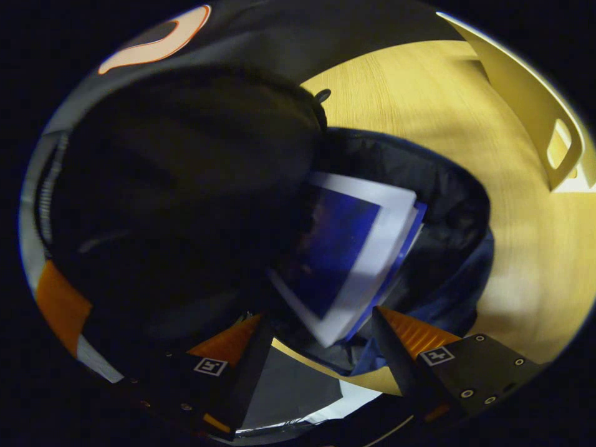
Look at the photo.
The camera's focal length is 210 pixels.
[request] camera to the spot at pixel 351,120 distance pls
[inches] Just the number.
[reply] 11.7
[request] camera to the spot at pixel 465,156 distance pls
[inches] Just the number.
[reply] 6.2
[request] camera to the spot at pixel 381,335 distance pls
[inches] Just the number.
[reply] 4.1
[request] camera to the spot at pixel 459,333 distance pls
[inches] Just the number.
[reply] 4.6
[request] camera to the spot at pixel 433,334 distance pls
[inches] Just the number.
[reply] 3.0
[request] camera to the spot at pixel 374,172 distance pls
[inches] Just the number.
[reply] 7.9
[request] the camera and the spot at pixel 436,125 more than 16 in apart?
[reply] No
